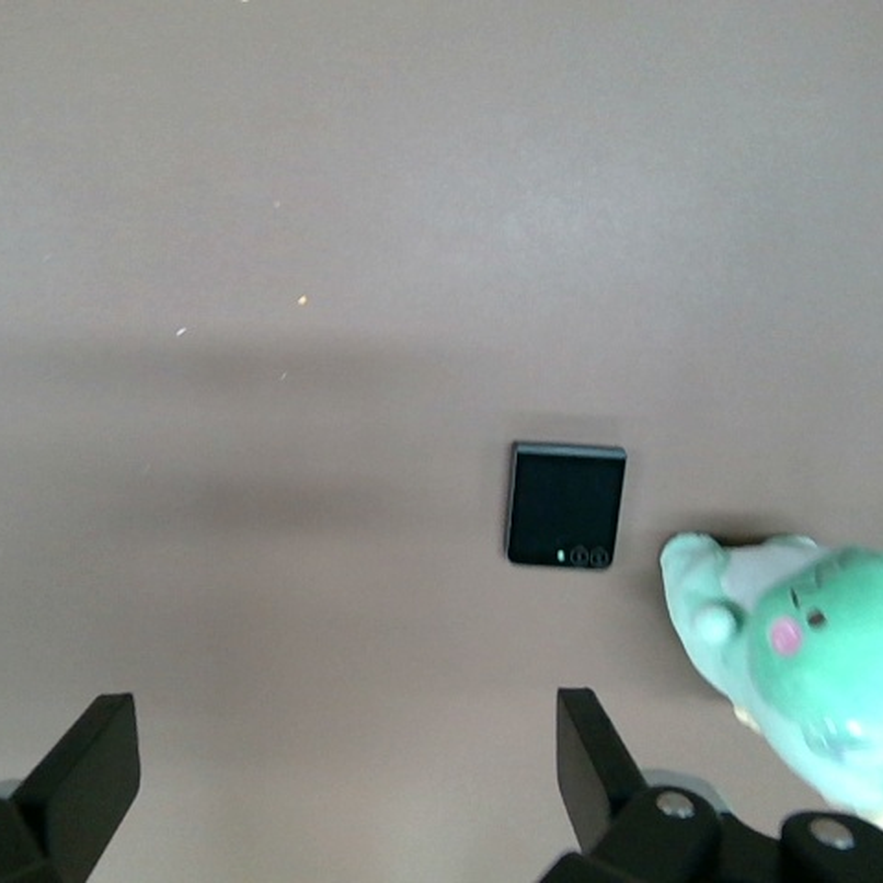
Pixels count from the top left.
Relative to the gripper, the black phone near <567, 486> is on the right.
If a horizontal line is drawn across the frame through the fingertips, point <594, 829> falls below it.
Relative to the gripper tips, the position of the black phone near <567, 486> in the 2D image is higher.
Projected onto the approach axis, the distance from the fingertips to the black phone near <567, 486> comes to 30.3 cm.
